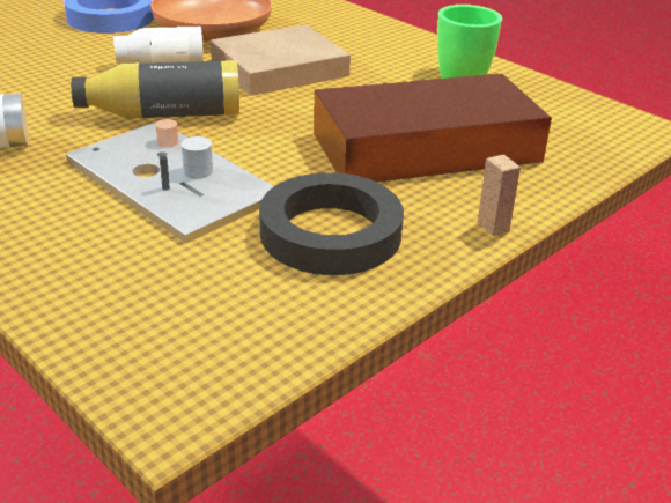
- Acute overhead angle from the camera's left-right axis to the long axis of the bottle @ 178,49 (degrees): 11
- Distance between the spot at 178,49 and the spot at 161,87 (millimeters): 124
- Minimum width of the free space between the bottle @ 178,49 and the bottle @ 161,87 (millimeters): 71
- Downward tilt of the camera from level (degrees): 35
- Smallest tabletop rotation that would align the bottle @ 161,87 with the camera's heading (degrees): 80
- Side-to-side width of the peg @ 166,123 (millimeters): 19
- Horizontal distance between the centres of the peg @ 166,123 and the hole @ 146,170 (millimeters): 54
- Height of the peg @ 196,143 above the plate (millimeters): 27
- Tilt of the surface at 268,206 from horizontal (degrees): 0
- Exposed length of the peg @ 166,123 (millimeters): 19
